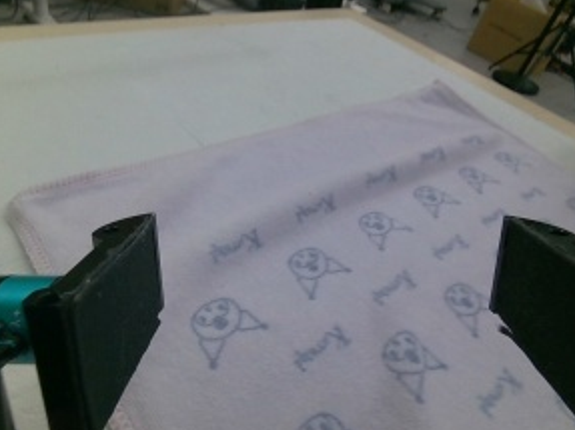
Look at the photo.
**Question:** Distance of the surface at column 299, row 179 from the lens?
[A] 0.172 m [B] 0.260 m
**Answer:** [B] 0.260 m

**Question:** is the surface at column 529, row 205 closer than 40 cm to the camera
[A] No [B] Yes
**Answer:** [B] Yes

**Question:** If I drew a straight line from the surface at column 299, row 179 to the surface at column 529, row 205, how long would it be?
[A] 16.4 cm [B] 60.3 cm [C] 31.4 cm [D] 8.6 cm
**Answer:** [A] 16.4 cm

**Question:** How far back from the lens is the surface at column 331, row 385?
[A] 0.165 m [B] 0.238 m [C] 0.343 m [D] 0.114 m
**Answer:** [A] 0.165 m

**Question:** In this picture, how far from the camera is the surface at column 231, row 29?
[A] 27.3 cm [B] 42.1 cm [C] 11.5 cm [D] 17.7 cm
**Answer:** [B] 42.1 cm

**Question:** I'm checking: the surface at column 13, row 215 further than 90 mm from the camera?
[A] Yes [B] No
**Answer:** [A] Yes

